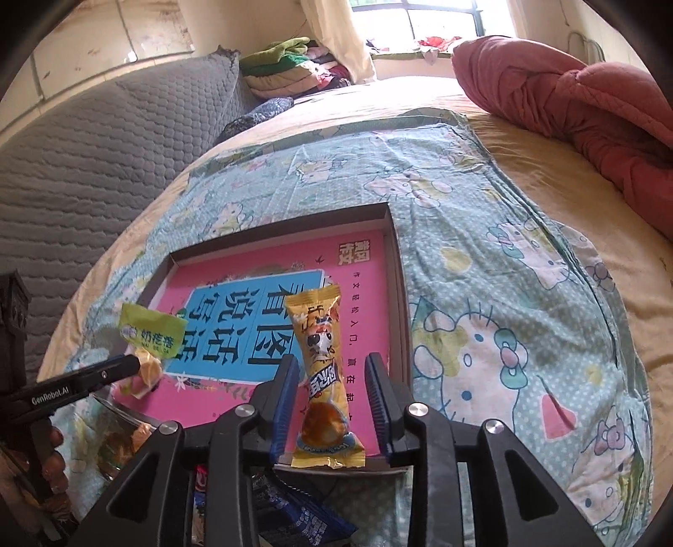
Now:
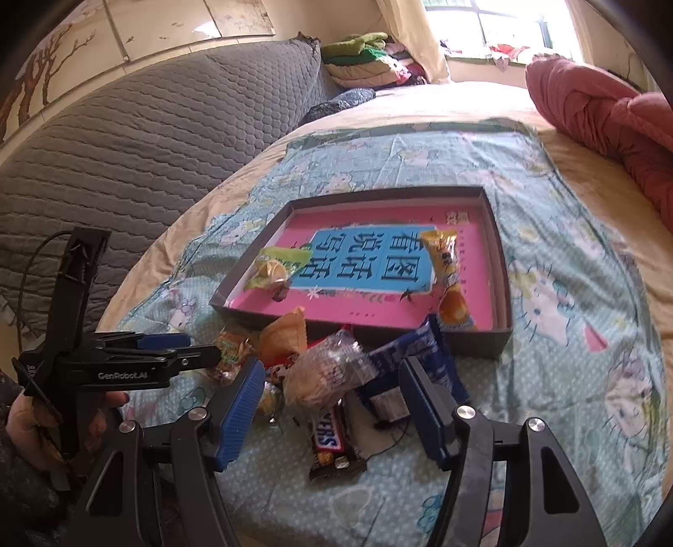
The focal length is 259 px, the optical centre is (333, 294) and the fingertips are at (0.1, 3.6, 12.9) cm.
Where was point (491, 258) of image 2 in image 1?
[390, 320]
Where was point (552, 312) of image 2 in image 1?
[491, 388]
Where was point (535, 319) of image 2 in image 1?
[463, 408]
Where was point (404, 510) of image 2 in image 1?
out of view
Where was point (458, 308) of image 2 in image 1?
[327, 427]
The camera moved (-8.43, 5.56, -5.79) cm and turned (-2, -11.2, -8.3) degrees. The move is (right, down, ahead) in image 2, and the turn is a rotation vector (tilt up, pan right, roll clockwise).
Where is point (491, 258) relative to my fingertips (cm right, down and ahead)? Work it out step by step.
Match in image 1: (390, 320)
Lens distortion: too large to triangulate
Depth by eye ≈ 22.5 cm
Right of the camera ≈ 16.0 cm
Down from the camera ≈ -3.7 cm
From the fingertips = (right, down, depth) - fingertips = (16.0, -3.7, 22.5) - (0.1, 3.6, 12.9) = (15.9, -7.3, 9.6) cm
Would the fingertips close on that exact spot? no
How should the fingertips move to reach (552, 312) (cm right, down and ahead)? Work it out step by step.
Match in image 1: (491, 388)
Lens distortion: too large to triangulate
Depth by eye ≈ 17.4 cm
Right of the camera ≈ 20.1 cm
Down from the camera ≈ 1.6 cm
From the fingertips = (right, down, depth) - fingertips = (20.1, 1.6, 17.4) - (0.1, 3.6, 12.9) = (20.0, -2.0, 4.5) cm
Would the fingertips close on that exact spot? no
